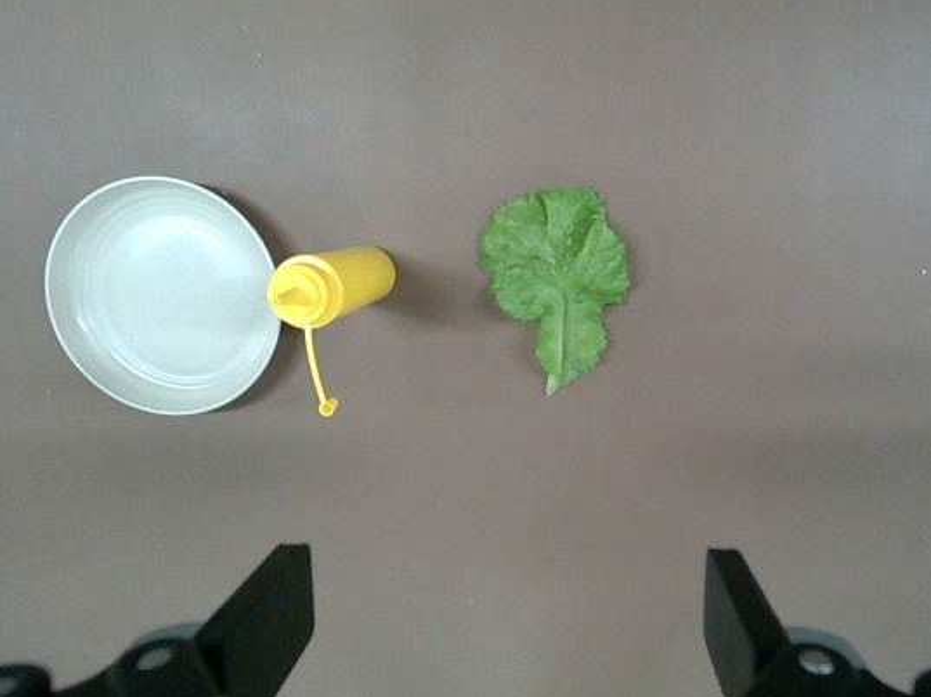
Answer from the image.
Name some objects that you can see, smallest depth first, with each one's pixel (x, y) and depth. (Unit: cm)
yellow squeeze bottle: [309, 293], 41.5 cm
green lettuce leaf: [552, 259], 54.3 cm
white plate: [155, 286], 56.7 cm

